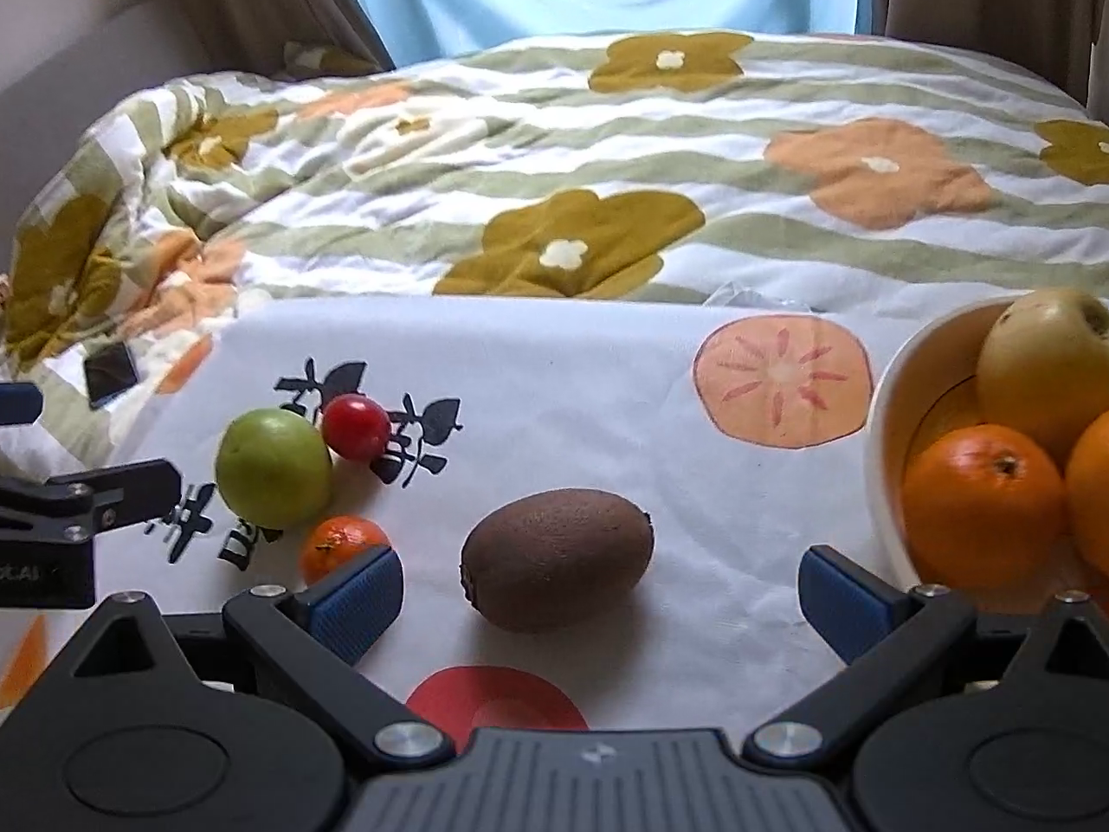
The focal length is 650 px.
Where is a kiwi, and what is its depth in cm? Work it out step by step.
Position in the image: (558, 557)
Edges: (461, 578), (653, 540)
Apparent span = √((653 − 461)² + (578 − 540)²) = 196 px
True span ≈ 6.6 cm
Depth = focal length × true span ÷ apparent span = 650 × 6.6 ÷ 196 = 21.9 cm
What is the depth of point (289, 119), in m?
1.039
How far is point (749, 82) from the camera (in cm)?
90.8
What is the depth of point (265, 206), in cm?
91.3
